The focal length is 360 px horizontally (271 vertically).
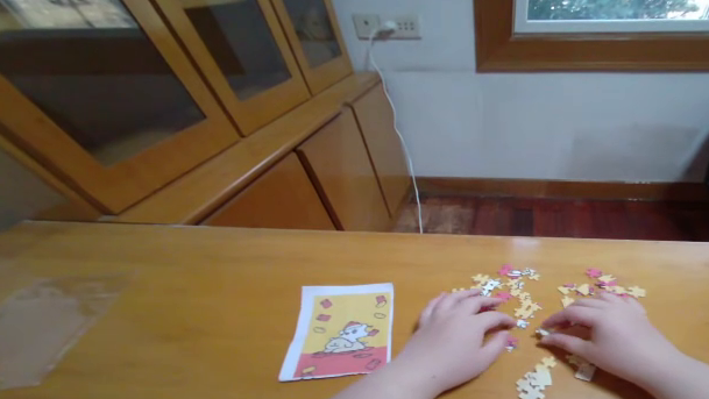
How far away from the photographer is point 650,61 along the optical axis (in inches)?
49.68

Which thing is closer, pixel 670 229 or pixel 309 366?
pixel 309 366

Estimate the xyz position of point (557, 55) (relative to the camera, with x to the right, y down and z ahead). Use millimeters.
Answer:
(743, -721, 1366)

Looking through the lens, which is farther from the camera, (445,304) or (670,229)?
(670,229)

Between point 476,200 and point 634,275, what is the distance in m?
1.497

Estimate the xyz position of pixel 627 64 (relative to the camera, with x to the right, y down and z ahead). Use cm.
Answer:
(100.6, -70.0, 129.9)

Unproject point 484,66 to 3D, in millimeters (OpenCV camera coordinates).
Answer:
(500, -678, 1485)

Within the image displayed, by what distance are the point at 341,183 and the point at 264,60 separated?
2.146ft

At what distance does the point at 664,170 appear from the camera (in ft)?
4.735

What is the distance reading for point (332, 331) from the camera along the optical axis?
417mm

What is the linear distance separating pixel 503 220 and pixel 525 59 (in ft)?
2.823

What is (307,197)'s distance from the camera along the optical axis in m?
1.078

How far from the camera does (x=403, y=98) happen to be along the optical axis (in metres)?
1.724

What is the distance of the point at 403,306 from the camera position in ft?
1.386

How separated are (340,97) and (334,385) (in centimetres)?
121.2

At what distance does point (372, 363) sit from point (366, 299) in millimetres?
109

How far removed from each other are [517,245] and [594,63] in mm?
1337

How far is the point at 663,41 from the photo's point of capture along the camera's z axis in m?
1.211

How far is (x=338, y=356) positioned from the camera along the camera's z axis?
0.378 meters

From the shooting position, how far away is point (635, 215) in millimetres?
1578
